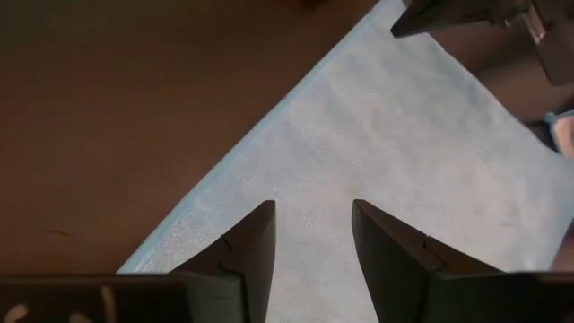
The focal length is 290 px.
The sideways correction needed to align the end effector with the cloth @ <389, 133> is 7.9 cm to the right.
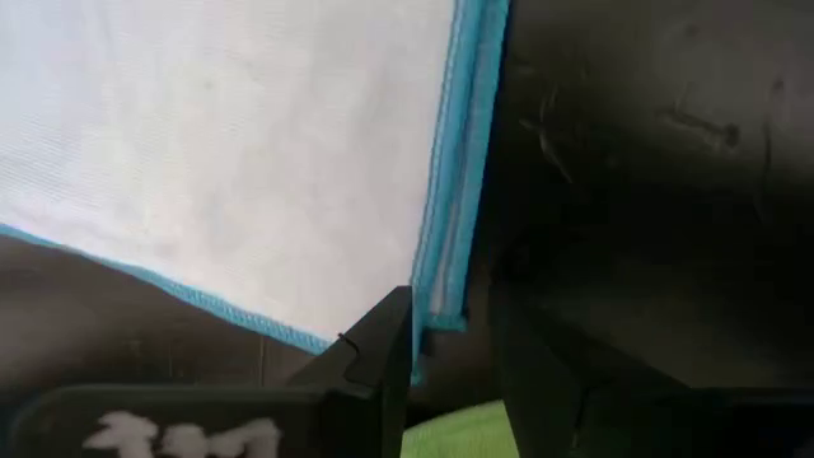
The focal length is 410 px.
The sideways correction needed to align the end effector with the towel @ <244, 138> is 5.9 cm to the left.
